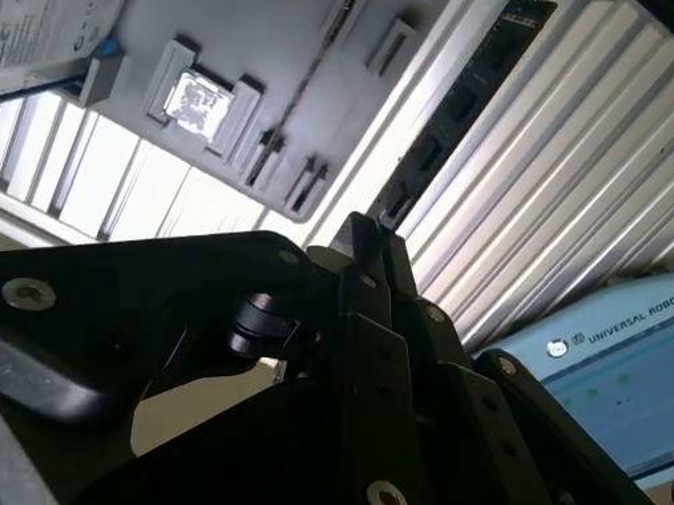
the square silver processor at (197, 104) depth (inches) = 13
